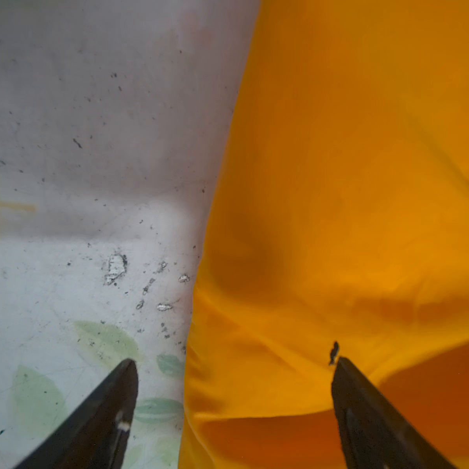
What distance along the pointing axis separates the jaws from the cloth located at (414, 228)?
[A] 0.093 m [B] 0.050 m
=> [B]
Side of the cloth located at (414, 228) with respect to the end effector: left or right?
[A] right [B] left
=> [A]
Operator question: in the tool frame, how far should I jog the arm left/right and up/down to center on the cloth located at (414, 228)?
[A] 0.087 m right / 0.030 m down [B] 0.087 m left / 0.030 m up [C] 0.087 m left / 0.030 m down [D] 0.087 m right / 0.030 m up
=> [D]
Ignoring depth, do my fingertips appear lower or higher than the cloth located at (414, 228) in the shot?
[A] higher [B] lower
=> [B]
